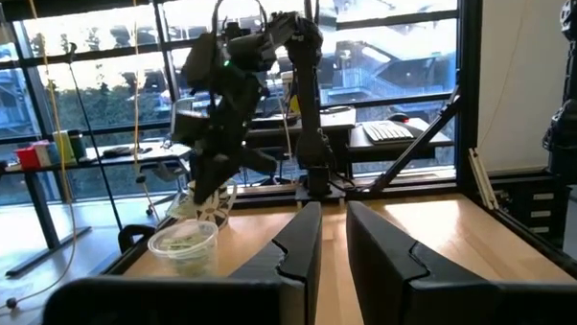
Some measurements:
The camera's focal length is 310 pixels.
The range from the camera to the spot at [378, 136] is 113.6 centimeters.
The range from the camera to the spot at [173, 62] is 338.2 centimeters.
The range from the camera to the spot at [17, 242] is 285.5 centimeters.
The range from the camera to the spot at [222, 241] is 64.6 centimeters.
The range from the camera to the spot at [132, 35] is 333.7 centimeters.
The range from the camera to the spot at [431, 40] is 302.7 centimeters.
